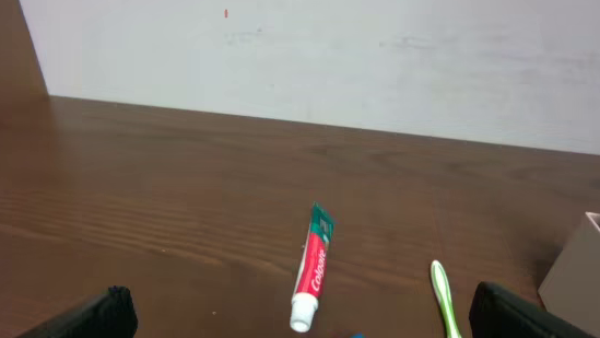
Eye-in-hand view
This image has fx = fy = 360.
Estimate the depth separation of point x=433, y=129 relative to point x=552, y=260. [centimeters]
23.9
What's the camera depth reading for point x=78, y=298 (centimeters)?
28.6
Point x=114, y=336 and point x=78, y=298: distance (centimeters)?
25.4
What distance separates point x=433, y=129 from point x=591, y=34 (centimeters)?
24.2
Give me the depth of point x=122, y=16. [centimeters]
57.4
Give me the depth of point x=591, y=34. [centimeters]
50.1
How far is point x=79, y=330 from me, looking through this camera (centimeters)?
7.0
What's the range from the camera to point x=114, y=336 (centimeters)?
8.4
